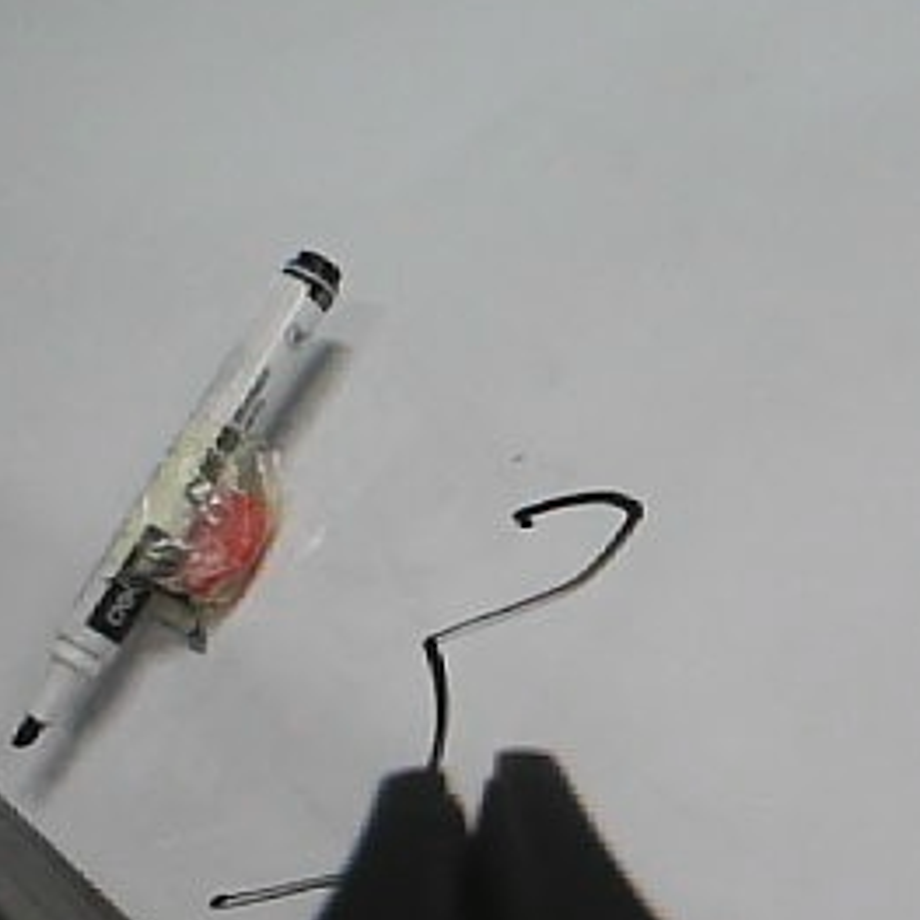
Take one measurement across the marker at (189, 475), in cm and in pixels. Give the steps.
Actual span: about 13.8 cm
Edges: (24, 745), (324, 257)
Span in pixels = sqrt((324 - 24)^2 + (745 - 257)^2) = 573 px
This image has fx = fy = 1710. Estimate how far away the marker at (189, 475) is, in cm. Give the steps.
Distance = focal length * actual span / span in pixels = 1710 * 13.8 / 573 = 41.2 cm
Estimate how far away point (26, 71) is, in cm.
63.5
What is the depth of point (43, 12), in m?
0.65
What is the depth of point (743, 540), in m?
0.35
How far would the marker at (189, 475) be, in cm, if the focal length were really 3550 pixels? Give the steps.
Distance = focal length * actual span / span in pixels = 3550 * 13.8 / 573 = 85.5 cm
